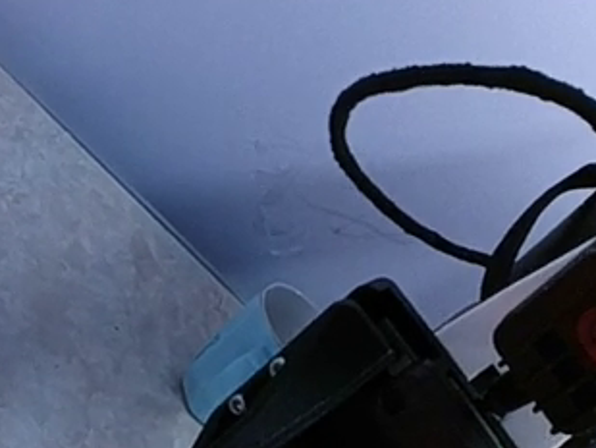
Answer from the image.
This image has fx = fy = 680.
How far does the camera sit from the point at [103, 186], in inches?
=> About 25 in from the camera.
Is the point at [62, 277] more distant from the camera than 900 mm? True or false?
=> false
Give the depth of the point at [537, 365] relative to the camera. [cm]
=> Depth: 15 cm.
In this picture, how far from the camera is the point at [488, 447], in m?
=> 0.18 m.
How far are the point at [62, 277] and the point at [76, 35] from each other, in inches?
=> That's roughly 13 in.
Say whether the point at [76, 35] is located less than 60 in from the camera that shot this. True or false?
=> true
